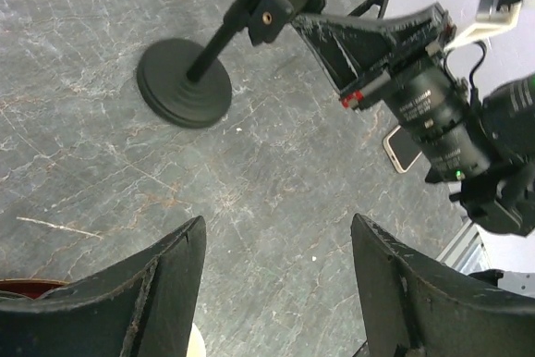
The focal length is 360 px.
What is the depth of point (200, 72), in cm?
41.0
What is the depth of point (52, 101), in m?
0.34
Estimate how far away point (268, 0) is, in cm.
28.0
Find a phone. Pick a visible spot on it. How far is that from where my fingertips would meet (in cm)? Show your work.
Where the fingertips would meet: pixel (278, 223), depth: about 14.9 cm
Phone: pixel (403, 151), depth: about 70.8 cm
Forward = object depth - fingertip depth = 70.8 - 14.9 = 55.9 cm
Right of the fingertips: about 23.8 cm
Down from the fingertips: about -7.1 cm
Distance = sqrt(forward^2 + right^2 + down^2) = sqrt(55.9^2 + 23.8^2 + (-7.1)^2) = 61.2 cm
